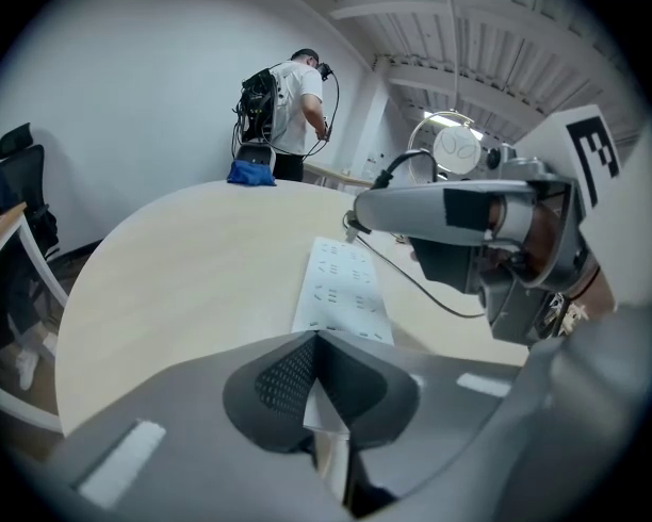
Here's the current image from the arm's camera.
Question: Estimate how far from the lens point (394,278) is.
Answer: About 255 millimetres.

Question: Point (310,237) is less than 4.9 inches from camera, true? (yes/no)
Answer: No.

